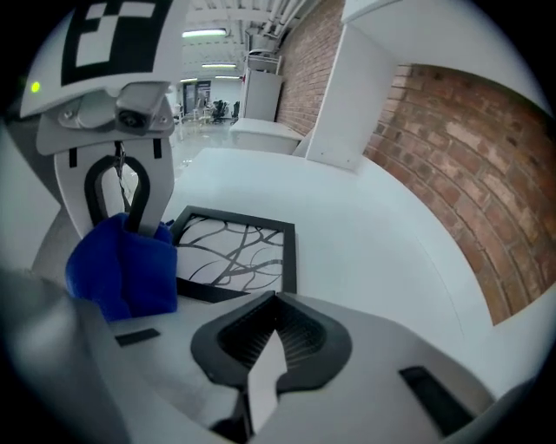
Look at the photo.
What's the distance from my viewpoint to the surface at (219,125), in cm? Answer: 302.9 centimetres
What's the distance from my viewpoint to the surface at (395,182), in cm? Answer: 32.2 centimetres
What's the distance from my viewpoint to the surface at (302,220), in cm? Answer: 21.7 centimetres
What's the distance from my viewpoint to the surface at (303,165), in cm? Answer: 40.2 centimetres
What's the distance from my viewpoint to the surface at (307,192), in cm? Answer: 28.1 centimetres
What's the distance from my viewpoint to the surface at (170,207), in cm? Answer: 17.3 centimetres
